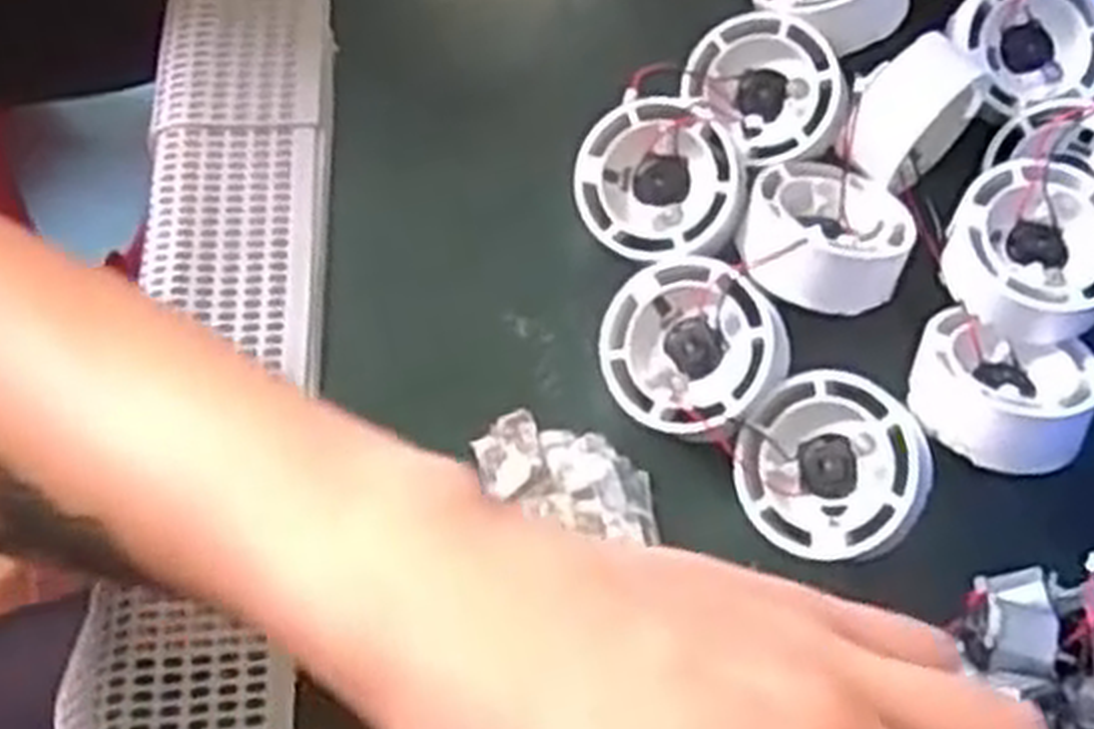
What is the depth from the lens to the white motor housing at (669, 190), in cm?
45.1
